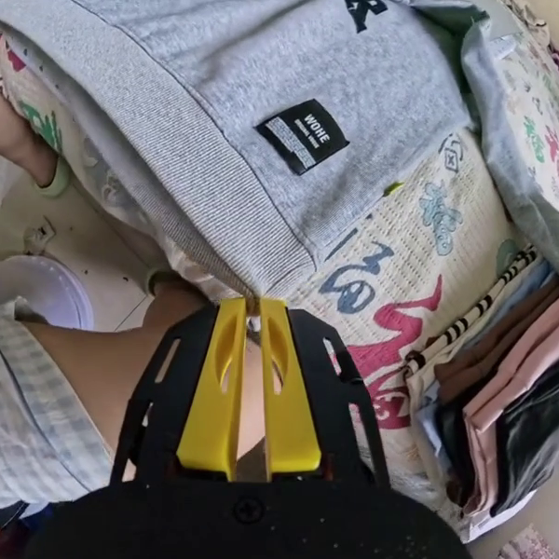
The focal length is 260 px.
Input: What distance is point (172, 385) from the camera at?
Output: approximately 72mm
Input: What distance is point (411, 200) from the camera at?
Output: approximately 318mm
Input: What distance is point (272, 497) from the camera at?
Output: approximately 43mm
